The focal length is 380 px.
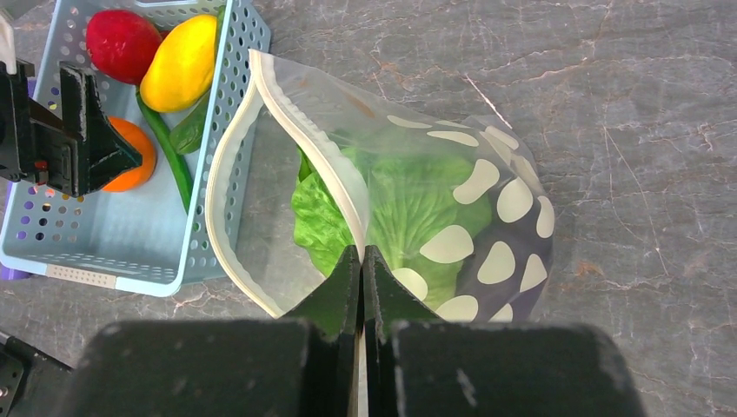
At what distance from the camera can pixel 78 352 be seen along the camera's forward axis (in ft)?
1.353

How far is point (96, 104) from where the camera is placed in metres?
0.282

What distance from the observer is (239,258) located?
0.381 meters

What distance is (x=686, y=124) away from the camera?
30.2 cm

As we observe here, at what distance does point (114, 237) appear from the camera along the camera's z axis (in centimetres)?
42.0

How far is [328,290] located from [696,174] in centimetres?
33.9

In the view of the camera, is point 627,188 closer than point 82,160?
No

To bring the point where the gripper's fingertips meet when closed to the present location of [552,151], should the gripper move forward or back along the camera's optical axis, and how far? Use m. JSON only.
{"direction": "forward", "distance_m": 0.174}

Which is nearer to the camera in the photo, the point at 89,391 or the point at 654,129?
the point at 89,391

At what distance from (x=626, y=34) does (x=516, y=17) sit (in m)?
0.093

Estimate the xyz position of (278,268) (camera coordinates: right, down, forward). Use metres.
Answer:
(-0.087, 0.057, 0.369)

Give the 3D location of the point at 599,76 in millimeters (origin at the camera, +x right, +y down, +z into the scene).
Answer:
(202, -116, 323)

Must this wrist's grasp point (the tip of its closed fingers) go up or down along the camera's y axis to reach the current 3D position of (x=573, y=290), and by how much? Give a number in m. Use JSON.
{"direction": "down", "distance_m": 0.049}

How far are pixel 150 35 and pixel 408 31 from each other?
27.1 centimetres

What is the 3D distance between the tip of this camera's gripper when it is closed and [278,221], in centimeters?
24.3

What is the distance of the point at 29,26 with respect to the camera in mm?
508

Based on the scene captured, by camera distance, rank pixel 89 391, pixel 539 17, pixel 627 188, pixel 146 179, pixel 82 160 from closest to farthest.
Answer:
pixel 89 391, pixel 82 160, pixel 627 188, pixel 539 17, pixel 146 179

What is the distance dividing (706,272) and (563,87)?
183 millimetres

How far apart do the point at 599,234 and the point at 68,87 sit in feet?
1.378

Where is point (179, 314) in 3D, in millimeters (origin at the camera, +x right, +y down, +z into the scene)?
(-195, 109, 389)

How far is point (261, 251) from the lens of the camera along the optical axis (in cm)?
37.6

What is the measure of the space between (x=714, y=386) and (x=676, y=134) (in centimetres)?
19.3

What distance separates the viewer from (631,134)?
310 mm

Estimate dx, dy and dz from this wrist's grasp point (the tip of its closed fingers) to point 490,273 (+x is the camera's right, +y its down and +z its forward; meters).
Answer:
(0.068, 0.017, 0.052)

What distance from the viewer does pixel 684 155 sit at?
29.9 centimetres

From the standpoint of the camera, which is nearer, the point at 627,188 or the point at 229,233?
the point at 627,188

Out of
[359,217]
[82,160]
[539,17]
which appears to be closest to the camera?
[359,217]
